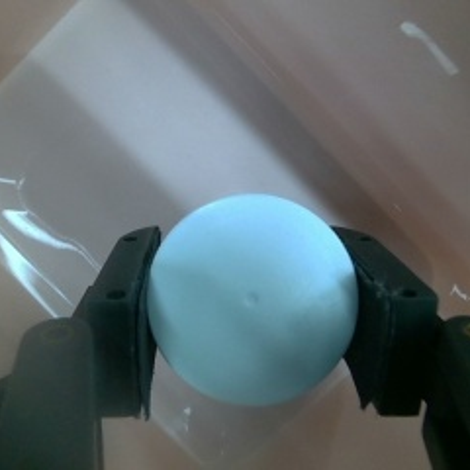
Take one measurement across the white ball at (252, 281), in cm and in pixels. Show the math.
True size ~ 4.1 cm
Edges: (252, 194), (252, 404)
Size in pixels = 404 - 194 = 210 px
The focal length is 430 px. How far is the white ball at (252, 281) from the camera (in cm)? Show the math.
Distance from the camera = focal length * true size / size in pixels = 430 * 4.1 / 210 = 8.4 cm
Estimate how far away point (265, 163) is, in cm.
18.5
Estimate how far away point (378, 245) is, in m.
0.09
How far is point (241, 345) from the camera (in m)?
0.08
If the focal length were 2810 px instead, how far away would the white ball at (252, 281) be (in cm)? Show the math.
Distance from the camera = focal length * true size / size in pixels = 2810 * 4.1 / 210 = 54.9 cm
